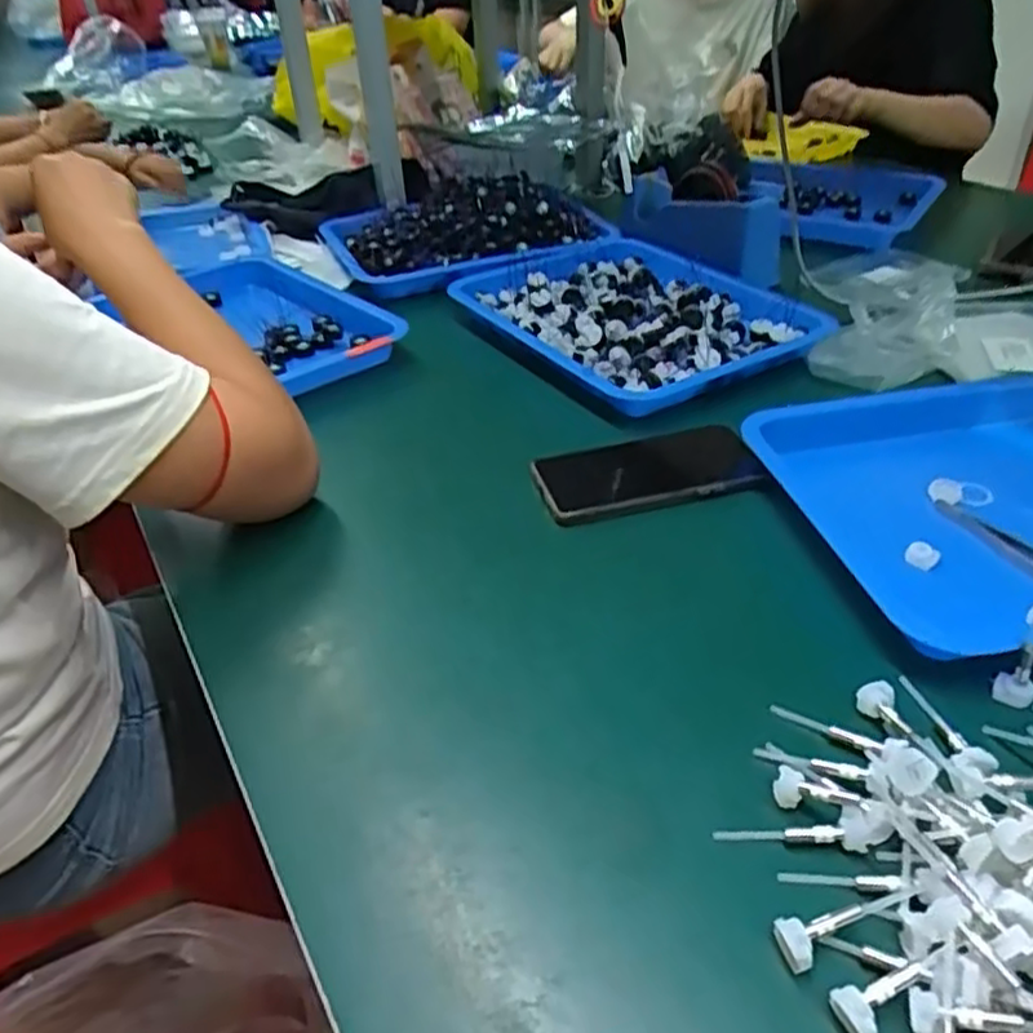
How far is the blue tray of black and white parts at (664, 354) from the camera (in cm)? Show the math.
Edges: (449, 286), (835, 325)
True size across the view ≈ 38.7 cm
Size in the image = √((835 − 449)² + (325 − 286)²) = 388 px
Focal length ≈ 810 px
Depth = focal length × true size / size in the image = 810 × 38.7 / 388 = 80.8 cm
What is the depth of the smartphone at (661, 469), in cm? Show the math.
Edges: (541, 497), (752, 454)
True size across the view ≈ 16.0 cm
Size in the image = √((752 − 541)² + (497 − 454)²) = 215 px
Depth = focal length × true size / size in the image = 810 × 16.0 / 215 = 60.3 cm
